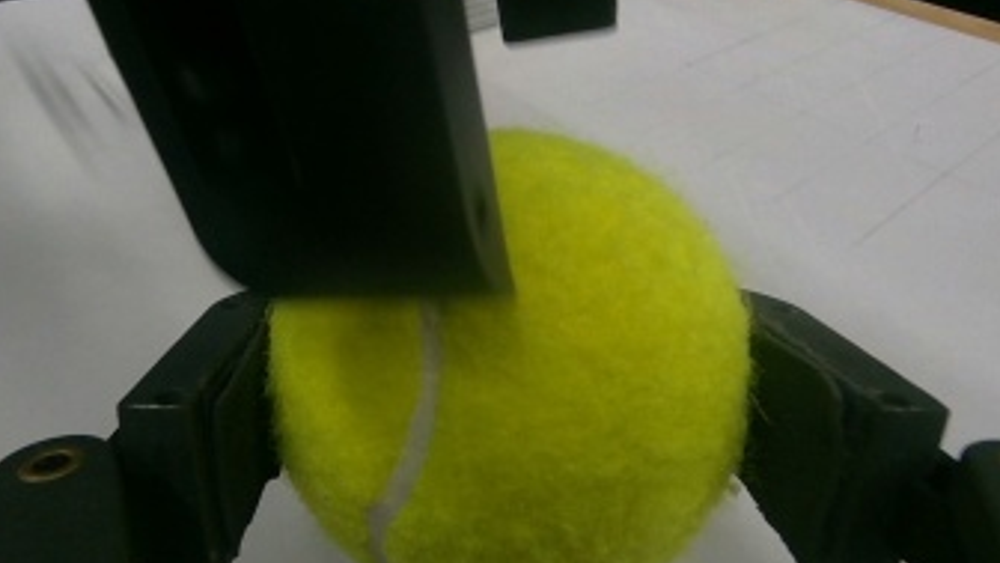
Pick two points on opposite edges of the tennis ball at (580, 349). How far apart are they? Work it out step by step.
Physical size ≈ 4.8 cm
Opposite edges: (335, 538), (715, 246)
Size in the image = sqrt((715 - 335)^2 + (538 - 246)^2) = 479 px
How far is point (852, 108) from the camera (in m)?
0.280
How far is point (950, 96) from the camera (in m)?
0.289
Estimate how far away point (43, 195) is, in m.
0.225
